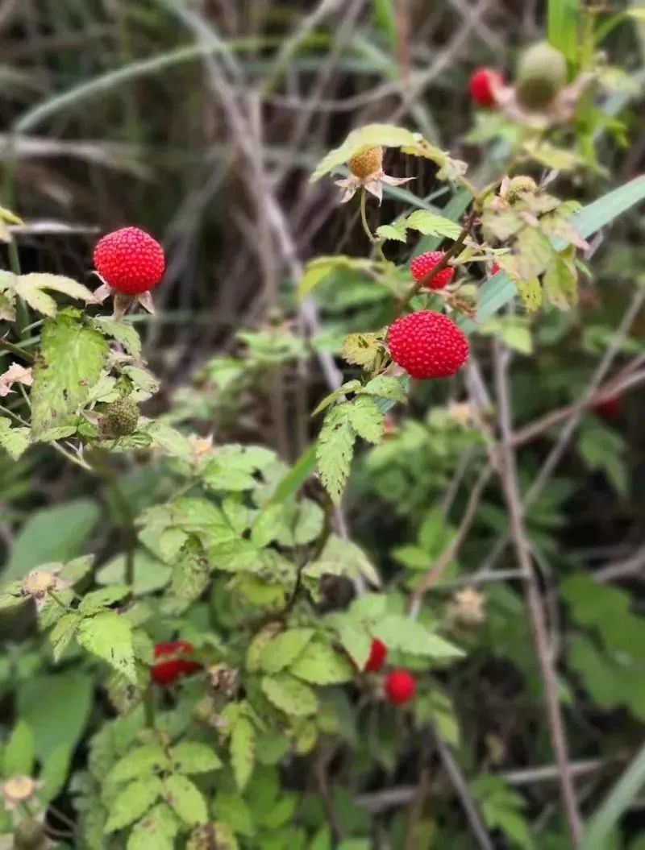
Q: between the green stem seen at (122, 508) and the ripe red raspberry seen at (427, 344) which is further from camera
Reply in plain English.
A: Between the ripe red raspberry seen at (427, 344) and the green stem seen at (122, 508), the one that lies farther from the camera is the green stem.
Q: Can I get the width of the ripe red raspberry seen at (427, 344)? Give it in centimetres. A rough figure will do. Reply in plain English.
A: The physical width of the ripe red raspberry seen at (427, 344) comes out to 2 cm.
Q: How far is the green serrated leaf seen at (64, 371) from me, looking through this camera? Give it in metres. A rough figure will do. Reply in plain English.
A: The range from the camera to the green serrated leaf seen at (64, 371) is 0.30 m.
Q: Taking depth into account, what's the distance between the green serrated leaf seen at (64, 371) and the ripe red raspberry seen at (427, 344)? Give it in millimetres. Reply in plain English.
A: The actual distance between the green serrated leaf seen at (64, 371) and the ripe red raspberry seen at (427, 344) is close to 87 mm.
